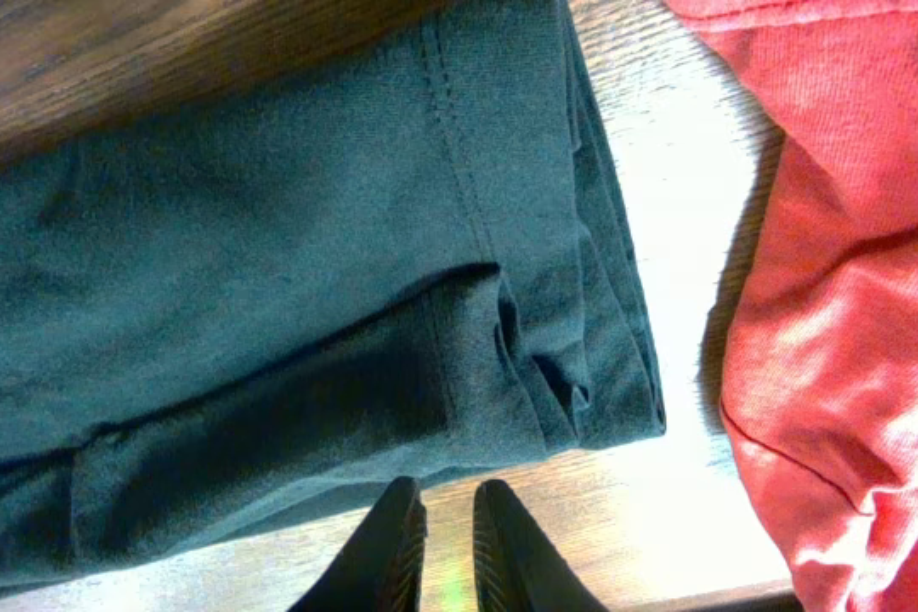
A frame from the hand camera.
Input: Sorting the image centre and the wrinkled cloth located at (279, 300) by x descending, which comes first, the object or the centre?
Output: the centre
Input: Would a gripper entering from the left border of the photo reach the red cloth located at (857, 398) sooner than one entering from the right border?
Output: no
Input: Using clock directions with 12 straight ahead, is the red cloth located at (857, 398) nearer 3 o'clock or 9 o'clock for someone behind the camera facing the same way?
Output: 3 o'clock
